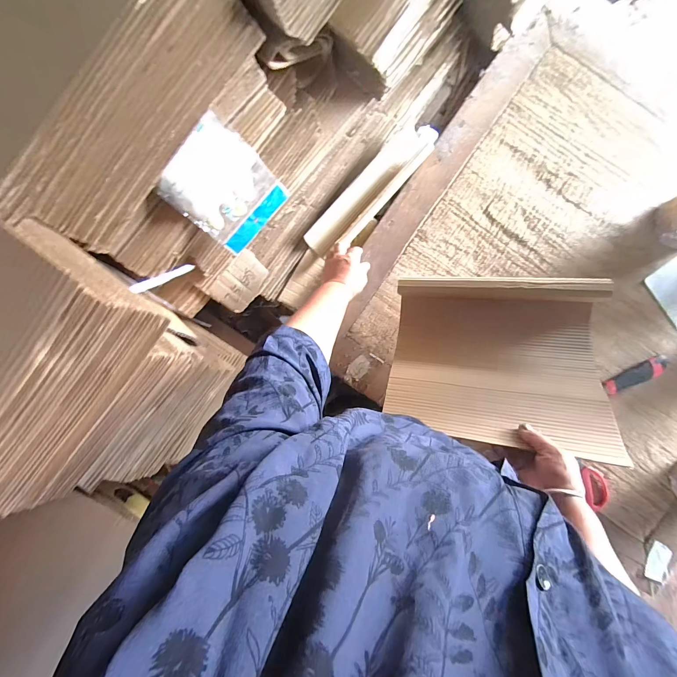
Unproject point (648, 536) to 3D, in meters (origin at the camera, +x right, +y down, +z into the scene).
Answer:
(0.692, 0.443, 0.699)

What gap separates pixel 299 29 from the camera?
401 millimetres

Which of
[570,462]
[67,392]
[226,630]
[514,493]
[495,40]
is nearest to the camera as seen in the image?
[226,630]

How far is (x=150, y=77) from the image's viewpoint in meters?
0.333

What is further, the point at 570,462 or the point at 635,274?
the point at 635,274

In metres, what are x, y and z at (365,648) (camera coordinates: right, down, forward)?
(0.012, 0.137, 0.139)

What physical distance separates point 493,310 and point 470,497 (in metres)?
0.435

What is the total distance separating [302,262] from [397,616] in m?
0.638

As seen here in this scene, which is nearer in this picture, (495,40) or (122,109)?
(122,109)

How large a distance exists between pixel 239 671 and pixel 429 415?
479 millimetres

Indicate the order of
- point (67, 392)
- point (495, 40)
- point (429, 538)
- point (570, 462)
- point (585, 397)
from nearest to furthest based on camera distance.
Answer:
point (429, 538) → point (67, 392) → point (570, 462) → point (585, 397) → point (495, 40)

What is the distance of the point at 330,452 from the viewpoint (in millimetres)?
209

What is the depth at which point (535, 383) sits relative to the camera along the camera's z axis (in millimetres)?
537

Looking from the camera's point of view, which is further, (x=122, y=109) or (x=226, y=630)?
(x=122, y=109)

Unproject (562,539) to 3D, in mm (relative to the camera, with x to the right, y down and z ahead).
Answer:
(158, 142, 221)

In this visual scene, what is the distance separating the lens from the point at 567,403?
0.500 m

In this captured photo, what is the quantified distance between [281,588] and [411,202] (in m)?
0.727

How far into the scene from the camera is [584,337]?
1.808ft

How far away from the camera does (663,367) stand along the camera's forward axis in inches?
27.10

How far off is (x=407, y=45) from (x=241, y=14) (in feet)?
1.020

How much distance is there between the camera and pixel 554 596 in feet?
0.616

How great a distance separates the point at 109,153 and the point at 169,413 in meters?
0.413

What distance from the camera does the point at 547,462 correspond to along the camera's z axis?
1.397ft
